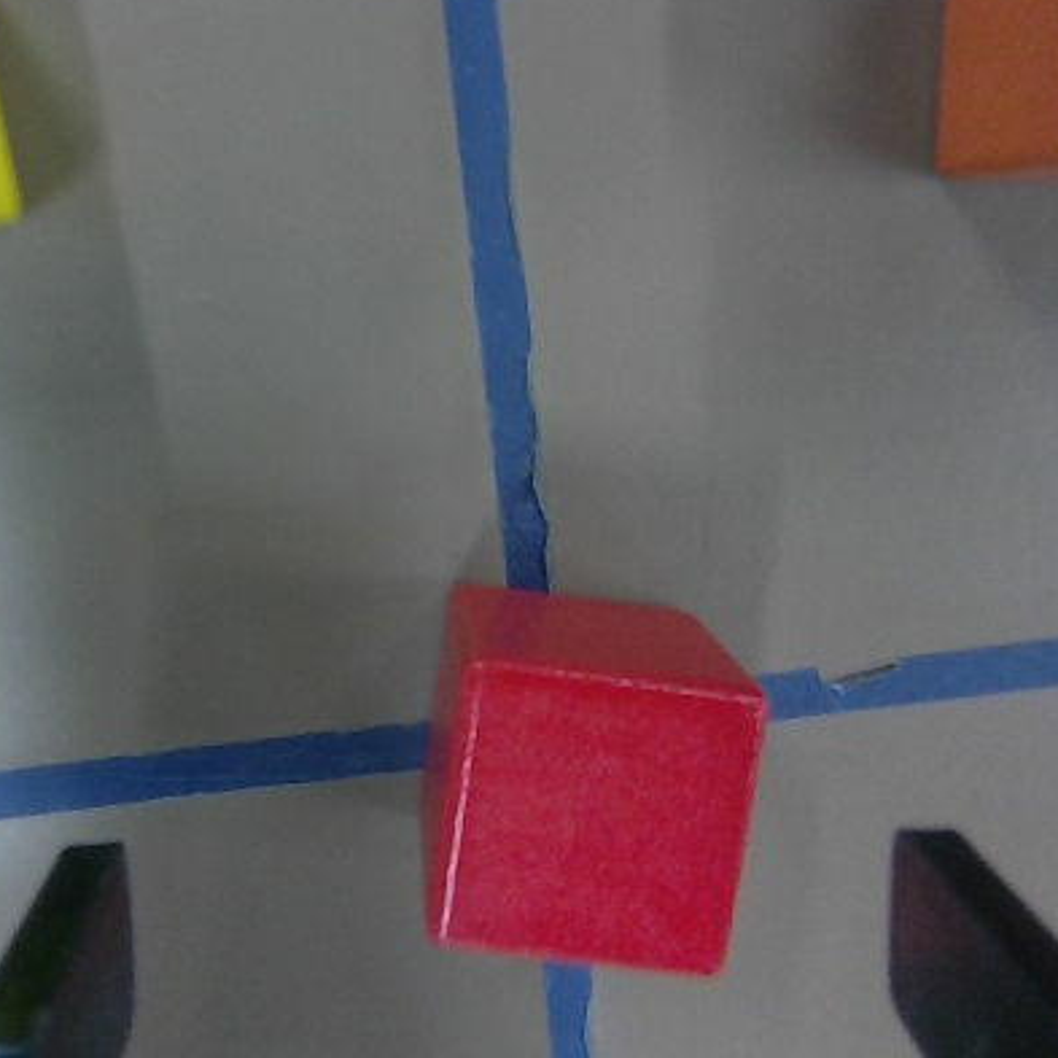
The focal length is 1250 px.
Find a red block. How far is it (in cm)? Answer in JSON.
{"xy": [596, 722], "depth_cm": 19.6}
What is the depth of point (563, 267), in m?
0.23
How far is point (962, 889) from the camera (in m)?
0.13
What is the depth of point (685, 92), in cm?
22.8
